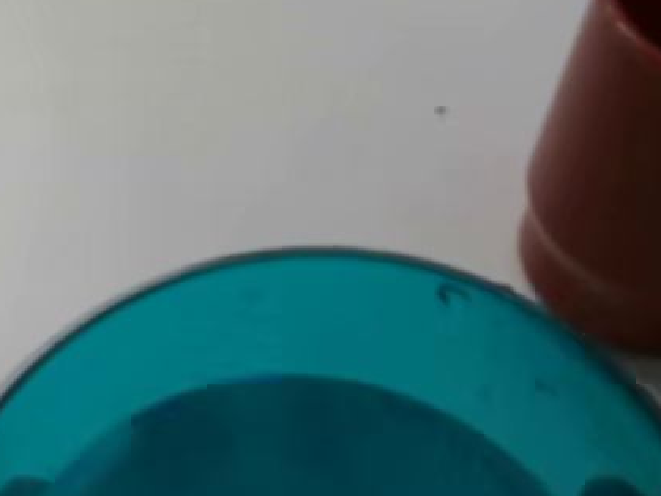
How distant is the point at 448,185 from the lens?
0.298 metres

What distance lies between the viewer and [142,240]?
0.903 ft

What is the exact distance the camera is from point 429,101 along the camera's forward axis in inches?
12.77

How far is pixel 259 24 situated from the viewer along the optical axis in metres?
0.346

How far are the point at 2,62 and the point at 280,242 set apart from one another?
122 mm

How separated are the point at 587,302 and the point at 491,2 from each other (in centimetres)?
14.9

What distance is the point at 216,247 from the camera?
0.276m

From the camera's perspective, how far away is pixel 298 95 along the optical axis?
1.056ft

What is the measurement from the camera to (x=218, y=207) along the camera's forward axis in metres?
0.286

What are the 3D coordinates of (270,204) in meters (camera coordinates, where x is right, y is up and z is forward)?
(-0.018, 0.013, 0.288)

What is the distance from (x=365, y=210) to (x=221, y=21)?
0.336 ft

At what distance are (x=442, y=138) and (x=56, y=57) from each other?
134 mm

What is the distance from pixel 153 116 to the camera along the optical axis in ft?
1.020

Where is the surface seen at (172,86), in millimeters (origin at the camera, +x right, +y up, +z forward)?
(-53, 54, 321)

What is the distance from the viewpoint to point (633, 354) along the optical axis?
258 millimetres

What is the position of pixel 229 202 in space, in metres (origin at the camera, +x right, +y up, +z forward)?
(-0.030, 0.014, 0.288)

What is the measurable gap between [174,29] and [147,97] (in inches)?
1.46

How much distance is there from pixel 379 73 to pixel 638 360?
0.134 m
